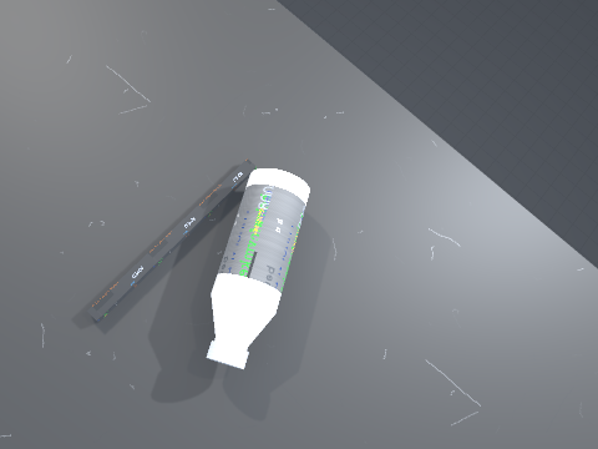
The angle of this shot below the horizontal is 69°.
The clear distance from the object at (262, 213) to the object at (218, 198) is 0.9 centimetres.
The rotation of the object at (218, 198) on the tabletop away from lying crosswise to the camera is 49°.
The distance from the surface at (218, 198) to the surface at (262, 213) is 6.0 centimetres.
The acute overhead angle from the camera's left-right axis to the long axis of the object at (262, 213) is 75°.
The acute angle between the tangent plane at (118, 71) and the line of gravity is 90°.
